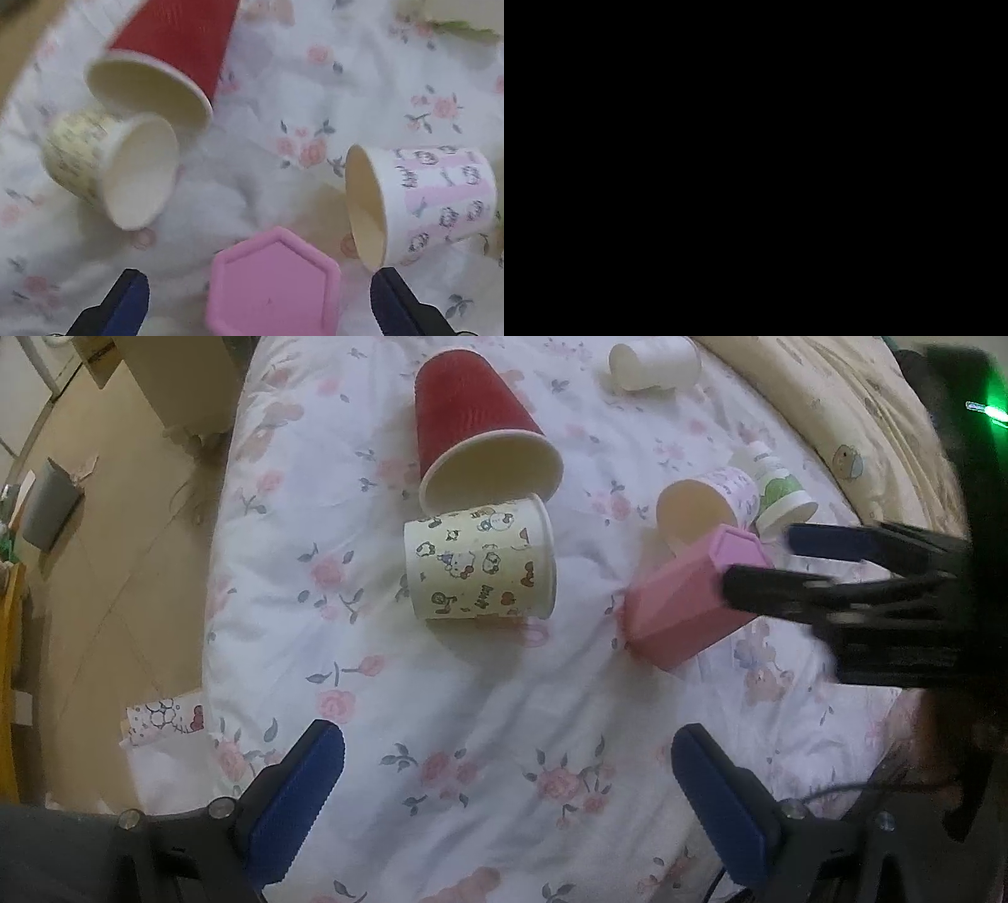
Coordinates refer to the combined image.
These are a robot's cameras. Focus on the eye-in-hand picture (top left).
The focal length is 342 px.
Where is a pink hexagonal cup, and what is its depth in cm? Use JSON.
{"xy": [271, 301], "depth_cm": 11.6}
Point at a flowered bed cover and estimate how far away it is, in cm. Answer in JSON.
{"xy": [329, 91], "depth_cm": 23.1}
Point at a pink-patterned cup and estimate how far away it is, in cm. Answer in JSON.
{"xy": [424, 202], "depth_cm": 14.3}
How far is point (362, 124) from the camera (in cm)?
22.2
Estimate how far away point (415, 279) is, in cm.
19.0
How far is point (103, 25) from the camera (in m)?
0.263
